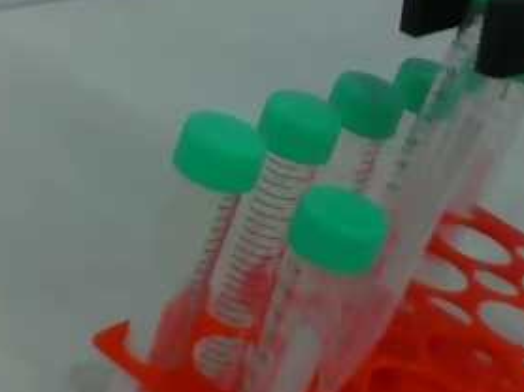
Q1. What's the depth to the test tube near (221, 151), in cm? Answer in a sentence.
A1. Seen from the camera, the test tube near (221, 151) lies at a depth of 26 cm.

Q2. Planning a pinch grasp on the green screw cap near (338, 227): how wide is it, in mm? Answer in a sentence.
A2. The real width of the green screw cap near (338, 227) is roughly 20 mm.

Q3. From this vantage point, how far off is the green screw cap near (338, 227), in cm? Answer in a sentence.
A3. Relative to the camera, the green screw cap near (338, 227) sits at a depth of 24 cm.

